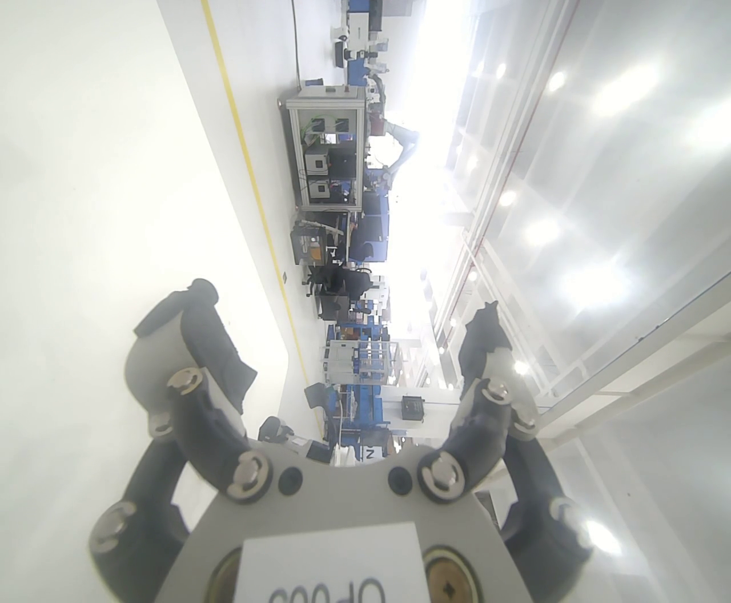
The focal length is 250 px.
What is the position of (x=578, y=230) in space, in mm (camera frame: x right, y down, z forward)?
(3963, -1206, 4441)

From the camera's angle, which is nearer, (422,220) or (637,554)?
(637,554)

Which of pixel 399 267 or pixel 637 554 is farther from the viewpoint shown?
pixel 399 267

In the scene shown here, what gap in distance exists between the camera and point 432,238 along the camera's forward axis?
721.4cm

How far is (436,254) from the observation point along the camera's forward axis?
746.4 centimetres

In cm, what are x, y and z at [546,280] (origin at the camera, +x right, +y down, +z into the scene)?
(393.2, -38.1, 512.8)

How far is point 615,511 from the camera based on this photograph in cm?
390.0

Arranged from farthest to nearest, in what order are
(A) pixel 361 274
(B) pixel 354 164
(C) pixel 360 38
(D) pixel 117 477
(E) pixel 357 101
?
(C) pixel 360 38 → (A) pixel 361 274 → (B) pixel 354 164 → (E) pixel 357 101 → (D) pixel 117 477

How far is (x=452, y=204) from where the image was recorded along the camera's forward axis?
7.067 metres

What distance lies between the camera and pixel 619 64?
3699 mm

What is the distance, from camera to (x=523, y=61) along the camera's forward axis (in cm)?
511.5

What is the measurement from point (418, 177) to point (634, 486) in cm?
712.7

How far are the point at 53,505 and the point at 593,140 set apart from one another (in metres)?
6.333

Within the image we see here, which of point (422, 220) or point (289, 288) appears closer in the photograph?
point (289, 288)

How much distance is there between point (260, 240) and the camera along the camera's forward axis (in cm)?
236.5

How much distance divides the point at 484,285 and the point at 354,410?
4.734 m

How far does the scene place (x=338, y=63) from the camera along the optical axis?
5768mm

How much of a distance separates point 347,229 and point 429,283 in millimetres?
5050

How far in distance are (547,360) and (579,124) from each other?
437.9 centimetres

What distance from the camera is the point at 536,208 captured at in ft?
17.178

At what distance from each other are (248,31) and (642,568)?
7588 mm

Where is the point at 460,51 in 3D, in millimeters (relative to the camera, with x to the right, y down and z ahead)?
(2392, -5448, 5585)

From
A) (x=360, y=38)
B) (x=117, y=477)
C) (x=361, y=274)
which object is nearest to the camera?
(x=117, y=477)
